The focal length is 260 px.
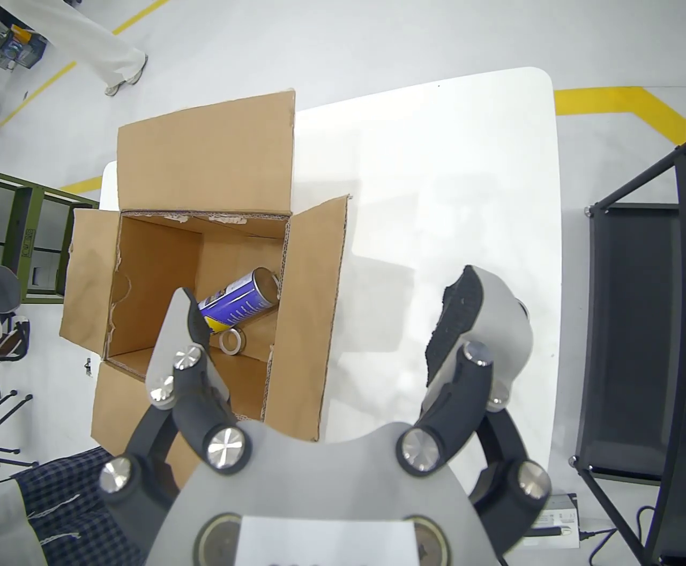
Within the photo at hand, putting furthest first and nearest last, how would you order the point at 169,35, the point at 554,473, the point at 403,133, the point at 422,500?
1. the point at 169,35
2. the point at 554,473
3. the point at 403,133
4. the point at 422,500

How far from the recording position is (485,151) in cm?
34.0

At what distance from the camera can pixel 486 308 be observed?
78mm

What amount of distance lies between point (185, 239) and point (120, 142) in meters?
0.183

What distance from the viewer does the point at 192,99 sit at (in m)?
1.549

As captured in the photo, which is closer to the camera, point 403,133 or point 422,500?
point 422,500

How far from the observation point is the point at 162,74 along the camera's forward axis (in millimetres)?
1687

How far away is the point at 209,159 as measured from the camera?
0.972 ft

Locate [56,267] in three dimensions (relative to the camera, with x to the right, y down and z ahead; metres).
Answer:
(-1.753, -0.043, 1.576)

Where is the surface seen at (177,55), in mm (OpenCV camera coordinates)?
(-1022, -1480, 1644)

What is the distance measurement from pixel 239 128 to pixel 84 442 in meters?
2.437

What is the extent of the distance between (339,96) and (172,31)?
1548 millimetres

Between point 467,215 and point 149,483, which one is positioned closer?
point 149,483

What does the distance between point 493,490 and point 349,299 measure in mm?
347

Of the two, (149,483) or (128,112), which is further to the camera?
(128,112)

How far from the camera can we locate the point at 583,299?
74.6cm

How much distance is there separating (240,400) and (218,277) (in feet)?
0.823

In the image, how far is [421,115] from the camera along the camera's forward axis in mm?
374

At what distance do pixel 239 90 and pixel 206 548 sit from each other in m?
1.804

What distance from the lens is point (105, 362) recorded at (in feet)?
1.247

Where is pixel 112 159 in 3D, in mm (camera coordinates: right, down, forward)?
(-1566, -826, 1797)

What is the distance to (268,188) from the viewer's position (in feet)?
0.882

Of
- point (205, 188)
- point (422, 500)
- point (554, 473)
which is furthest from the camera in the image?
point (554, 473)
